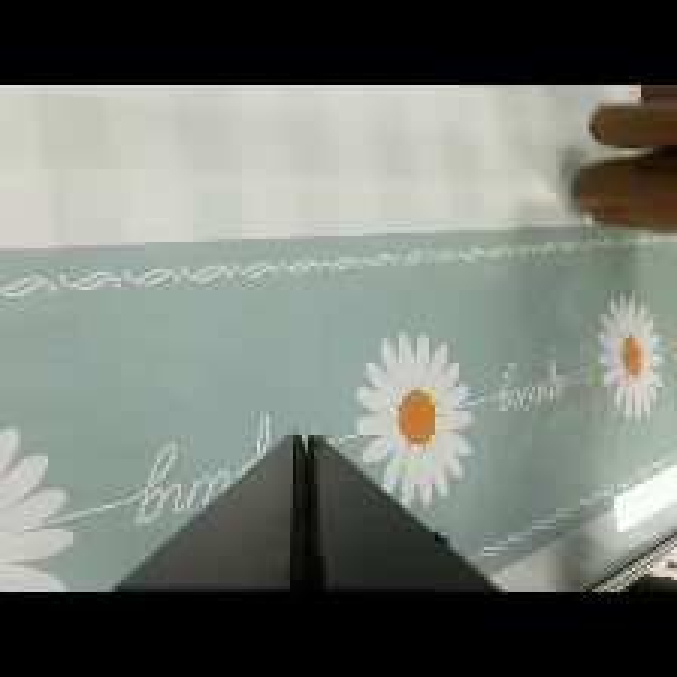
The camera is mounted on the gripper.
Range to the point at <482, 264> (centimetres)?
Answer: Approx. 56.7 cm.
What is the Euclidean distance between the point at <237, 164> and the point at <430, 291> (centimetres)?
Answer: Approx. 17.5 cm.
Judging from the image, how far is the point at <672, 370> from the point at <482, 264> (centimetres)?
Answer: Approx. 31.1 cm.
